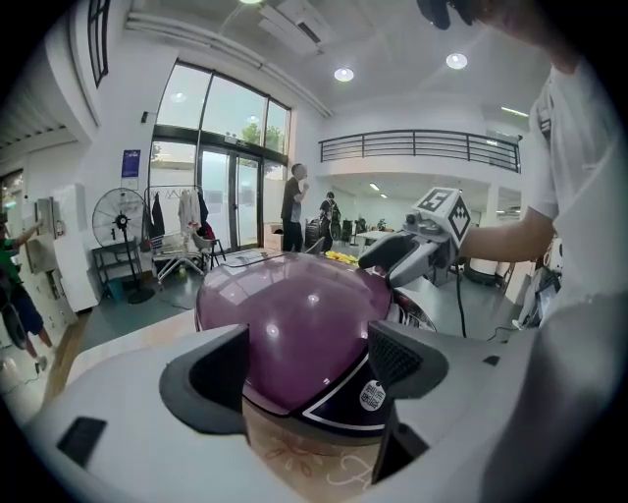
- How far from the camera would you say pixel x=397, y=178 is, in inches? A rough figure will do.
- Estimated at 153 in.
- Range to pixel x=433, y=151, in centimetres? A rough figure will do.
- Close to 282 cm.
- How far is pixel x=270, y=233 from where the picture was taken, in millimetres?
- The camera is 3822 mm from pixel x=270, y=233.
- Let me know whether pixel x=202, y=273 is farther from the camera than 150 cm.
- Yep.
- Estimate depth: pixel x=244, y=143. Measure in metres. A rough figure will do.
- Roughly 2.92 m.
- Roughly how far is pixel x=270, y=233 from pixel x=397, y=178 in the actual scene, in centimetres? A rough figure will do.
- Around 414 cm, point to point.
